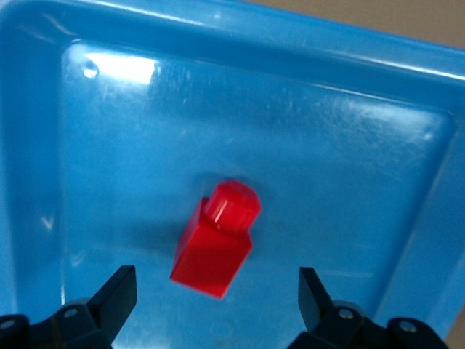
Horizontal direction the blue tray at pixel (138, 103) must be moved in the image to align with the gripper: right.
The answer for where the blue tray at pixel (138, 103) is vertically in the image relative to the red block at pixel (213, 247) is up.
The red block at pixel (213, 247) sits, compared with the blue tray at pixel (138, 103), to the right in the photo.
